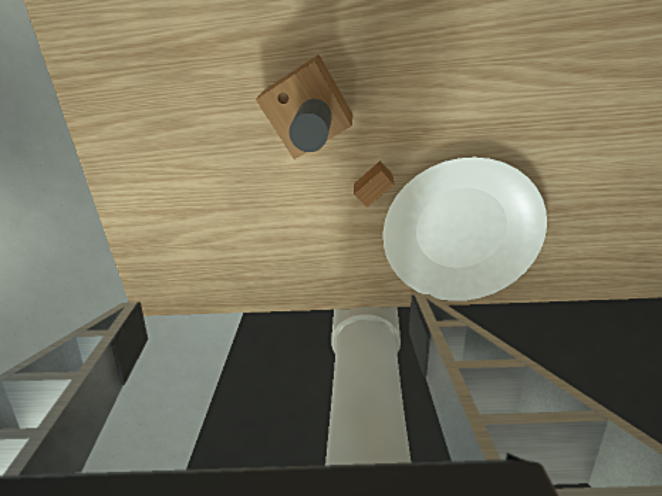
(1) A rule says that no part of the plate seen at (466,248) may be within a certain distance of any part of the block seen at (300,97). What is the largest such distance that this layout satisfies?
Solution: 9.1 cm.
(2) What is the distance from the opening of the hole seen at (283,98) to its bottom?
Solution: 0.6 cm.
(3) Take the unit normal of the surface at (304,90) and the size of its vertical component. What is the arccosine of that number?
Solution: 0 degrees.
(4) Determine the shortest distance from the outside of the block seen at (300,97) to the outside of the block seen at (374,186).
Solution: 5.8 cm.
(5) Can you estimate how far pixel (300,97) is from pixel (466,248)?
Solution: 26.2 cm.
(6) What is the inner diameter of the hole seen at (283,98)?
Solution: 1.1 cm.
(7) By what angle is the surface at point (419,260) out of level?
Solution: 22 degrees.
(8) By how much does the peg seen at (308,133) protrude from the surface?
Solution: 5.9 cm.
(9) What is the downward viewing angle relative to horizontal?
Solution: 61 degrees.
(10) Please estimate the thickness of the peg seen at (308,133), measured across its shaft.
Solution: 3.3 cm.
